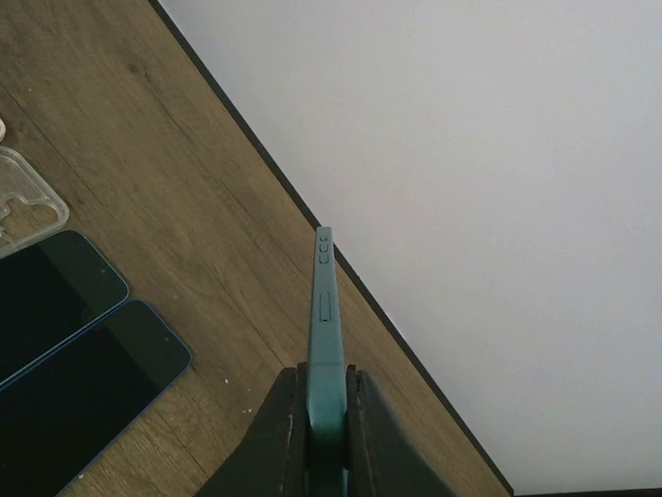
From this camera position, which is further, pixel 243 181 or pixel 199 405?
pixel 243 181

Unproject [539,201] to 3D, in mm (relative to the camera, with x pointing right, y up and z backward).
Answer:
(223, 50, -425)

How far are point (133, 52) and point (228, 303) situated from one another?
310 mm

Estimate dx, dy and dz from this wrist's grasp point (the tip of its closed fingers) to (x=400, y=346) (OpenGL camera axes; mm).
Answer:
(99, -103, -469)

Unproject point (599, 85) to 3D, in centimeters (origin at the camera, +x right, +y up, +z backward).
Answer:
(24.5, 14.7, -36.1)

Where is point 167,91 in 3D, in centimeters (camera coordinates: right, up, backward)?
(-18.7, 18.1, -46.2)

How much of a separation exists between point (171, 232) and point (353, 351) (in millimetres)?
243

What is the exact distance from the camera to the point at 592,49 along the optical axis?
354 millimetres

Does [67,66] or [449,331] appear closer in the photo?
[67,66]

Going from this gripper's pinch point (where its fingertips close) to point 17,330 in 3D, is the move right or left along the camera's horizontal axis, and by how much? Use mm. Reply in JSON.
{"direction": "left", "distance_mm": 204}

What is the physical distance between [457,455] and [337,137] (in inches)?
17.08

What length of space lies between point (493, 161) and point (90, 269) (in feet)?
1.297

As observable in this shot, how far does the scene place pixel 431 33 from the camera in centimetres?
40.9

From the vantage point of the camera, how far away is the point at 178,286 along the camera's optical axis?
36.1 cm

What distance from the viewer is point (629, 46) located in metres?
0.342

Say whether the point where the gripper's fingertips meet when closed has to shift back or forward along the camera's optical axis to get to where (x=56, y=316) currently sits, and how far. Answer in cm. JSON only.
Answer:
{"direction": "forward", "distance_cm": 18.2}

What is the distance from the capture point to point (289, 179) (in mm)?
565

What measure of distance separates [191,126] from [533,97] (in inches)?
14.35

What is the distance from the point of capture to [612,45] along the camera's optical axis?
346 millimetres

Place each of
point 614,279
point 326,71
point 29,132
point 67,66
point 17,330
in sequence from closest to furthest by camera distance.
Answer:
point 17,330
point 29,132
point 67,66
point 614,279
point 326,71

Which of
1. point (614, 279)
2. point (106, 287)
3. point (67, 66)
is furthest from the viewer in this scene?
point (614, 279)

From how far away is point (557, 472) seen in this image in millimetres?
554

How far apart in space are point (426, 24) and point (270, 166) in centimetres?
25.5

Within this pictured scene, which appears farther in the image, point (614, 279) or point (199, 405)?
point (614, 279)

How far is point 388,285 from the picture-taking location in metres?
0.560

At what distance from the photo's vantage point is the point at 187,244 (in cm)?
38.8

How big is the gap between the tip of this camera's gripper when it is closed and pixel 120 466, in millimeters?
253
